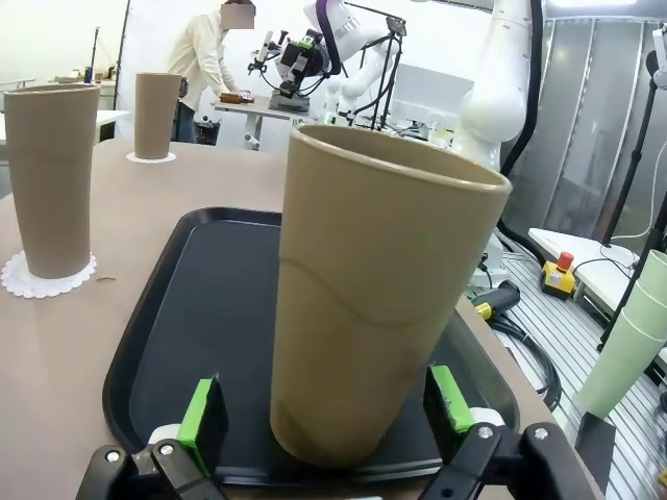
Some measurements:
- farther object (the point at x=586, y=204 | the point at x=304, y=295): point at x=586, y=204
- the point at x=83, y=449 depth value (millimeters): 149
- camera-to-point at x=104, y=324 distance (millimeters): 240
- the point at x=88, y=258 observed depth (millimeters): 301
